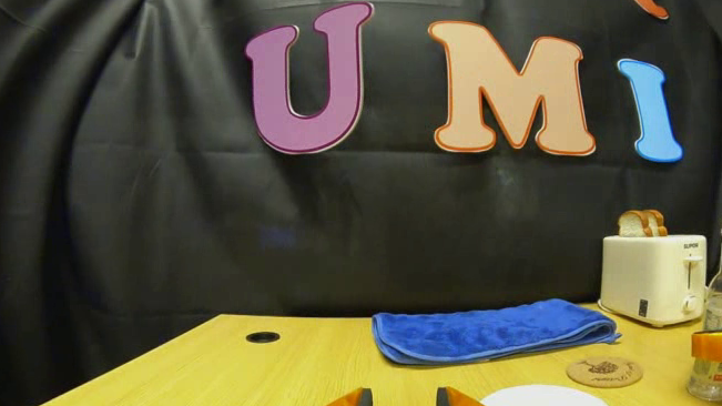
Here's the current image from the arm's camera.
How much distance separates the camera from point (227, 285)? Give it in cm. Answer: about 67 cm
How much distance separates the camera from point (180, 361)? Give it in cm. Answer: about 40 cm
How much distance separates the camera from point (233, 8)? Give it in cm. Answer: about 73 cm
How much distance separates the camera from point (446, 112)? Give it in cm. Answer: about 65 cm
How much distance separates the camera from point (323, 22)? Give it in cm. Answer: about 68 cm
How much distance separates the camera from point (200, 324)? Give it in cm. Answer: about 66 cm
need distance point (233, 8) to point (180, 361)
Give it in cm. Answer: about 86 cm
the camera and point (236, 118) less than 100 cm apart? (yes/no) Answer: yes
